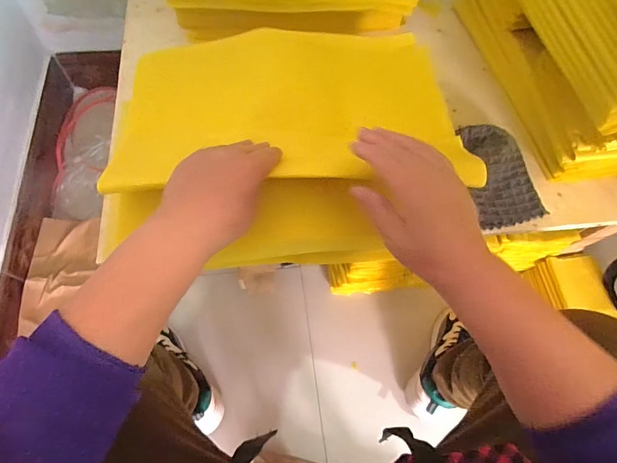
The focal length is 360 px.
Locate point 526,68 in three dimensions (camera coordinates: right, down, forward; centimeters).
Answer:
(29.1, -21.9, 51.3)

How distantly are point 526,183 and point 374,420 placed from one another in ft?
1.740

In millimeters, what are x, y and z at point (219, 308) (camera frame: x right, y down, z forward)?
(-206, 175, 813)

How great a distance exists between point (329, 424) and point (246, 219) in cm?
60.1

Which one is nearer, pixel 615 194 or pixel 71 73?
pixel 615 194

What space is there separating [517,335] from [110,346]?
278 mm

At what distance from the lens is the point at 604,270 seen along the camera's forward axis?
834mm

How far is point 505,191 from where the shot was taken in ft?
1.616

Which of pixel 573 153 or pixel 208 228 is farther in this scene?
pixel 573 153

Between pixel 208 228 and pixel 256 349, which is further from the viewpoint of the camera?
pixel 256 349

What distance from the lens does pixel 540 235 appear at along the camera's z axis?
0.762m

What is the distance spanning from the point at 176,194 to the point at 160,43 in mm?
431

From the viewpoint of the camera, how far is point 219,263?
345 mm

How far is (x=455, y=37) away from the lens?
2.062ft

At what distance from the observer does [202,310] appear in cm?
80.7

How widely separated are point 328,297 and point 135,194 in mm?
545

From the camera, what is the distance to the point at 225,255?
34.8 cm

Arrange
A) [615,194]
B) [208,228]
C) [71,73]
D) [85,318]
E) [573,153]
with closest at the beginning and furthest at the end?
[85,318] → [208,228] → [573,153] → [615,194] → [71,73]

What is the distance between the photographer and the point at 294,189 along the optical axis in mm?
371

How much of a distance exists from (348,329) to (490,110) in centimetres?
50.3

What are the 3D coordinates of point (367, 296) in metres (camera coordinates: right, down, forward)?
(0.130, 0.147, 0.831)

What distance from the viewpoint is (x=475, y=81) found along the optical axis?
0.600 meters

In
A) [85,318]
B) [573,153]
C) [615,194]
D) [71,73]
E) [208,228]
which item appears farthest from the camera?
[71,73]
